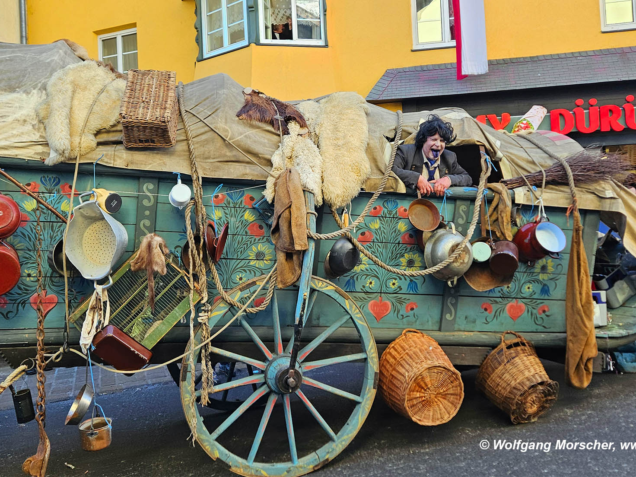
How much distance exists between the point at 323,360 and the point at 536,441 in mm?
1414

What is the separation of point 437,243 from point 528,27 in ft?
24.3

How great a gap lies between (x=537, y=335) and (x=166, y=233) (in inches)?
98.7

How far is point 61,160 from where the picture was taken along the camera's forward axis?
10.2ft

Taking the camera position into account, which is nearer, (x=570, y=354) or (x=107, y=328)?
(x=107, y=328)

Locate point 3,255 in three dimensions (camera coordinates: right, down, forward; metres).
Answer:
(-1.59, 0.08, 2.93)

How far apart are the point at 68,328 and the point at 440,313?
88.5 inches

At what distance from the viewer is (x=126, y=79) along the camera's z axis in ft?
11.7

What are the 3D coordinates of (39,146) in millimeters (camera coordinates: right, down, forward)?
(-1498, -497, 3135)

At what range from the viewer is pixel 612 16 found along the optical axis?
379 inches

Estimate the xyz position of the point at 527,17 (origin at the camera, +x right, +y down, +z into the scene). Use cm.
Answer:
(340, -358, 958)

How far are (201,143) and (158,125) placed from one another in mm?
300

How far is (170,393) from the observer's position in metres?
5.48

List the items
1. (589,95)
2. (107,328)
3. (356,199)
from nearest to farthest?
1. (107,328)
2. (356,199)
3. (589,95)

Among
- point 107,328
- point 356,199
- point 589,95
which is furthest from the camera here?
point 589,95

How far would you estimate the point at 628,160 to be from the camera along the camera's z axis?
4333 millimetres

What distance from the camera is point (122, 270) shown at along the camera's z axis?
125 inches

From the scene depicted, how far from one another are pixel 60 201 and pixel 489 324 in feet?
9.01

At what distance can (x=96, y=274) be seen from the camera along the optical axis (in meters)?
3.08

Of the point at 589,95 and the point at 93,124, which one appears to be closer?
the point at 93,124

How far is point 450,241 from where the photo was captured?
354 cm

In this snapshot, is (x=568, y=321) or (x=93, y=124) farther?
(x=568, y=321)

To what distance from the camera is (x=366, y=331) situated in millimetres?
3441
